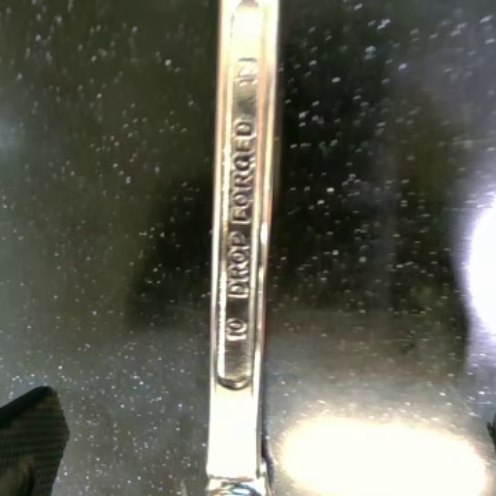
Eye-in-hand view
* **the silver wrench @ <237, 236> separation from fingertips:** 4.1 centimeters
